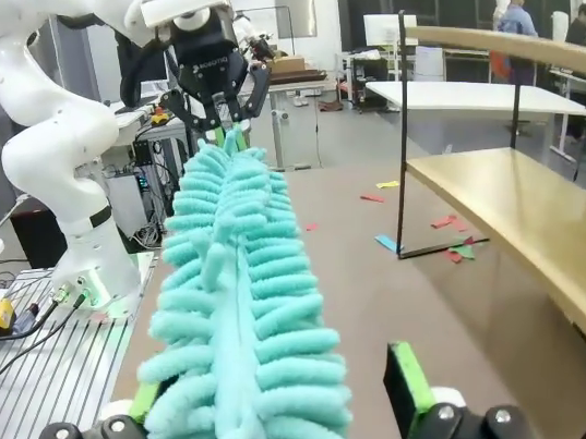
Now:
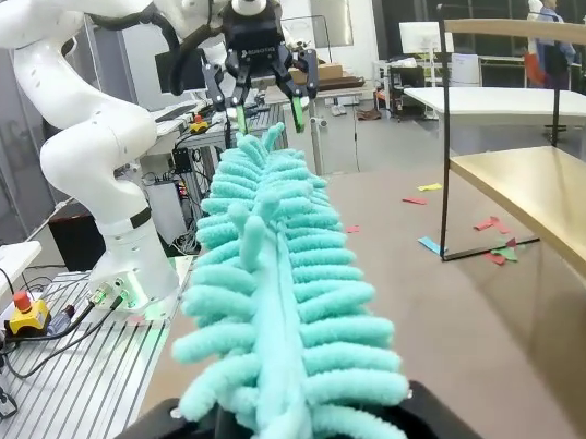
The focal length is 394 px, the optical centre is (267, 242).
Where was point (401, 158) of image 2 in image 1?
[361, 149]
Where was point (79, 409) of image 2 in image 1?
[47, 408]
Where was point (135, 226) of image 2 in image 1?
[96, 225]
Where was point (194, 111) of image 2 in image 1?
[155, 103]
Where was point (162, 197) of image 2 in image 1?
[122, 190]
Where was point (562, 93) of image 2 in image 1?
[525, 89]
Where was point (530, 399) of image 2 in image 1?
[485, 395]
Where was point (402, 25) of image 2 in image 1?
[366, 18]
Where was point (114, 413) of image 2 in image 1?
[81, 412]
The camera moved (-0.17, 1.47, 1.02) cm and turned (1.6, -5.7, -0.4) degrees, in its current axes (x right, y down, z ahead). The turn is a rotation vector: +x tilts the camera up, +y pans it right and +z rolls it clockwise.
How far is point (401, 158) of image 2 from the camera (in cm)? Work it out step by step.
In image 1: (361, 149)
Lens distortion: too large to triangulate
Depth by eye ~ 354.2 cm
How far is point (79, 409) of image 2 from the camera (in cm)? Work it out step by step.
In image 1: (47, 408)
Lens distortion: too large to triangulate
Depth by eye ~ 57.9 cm
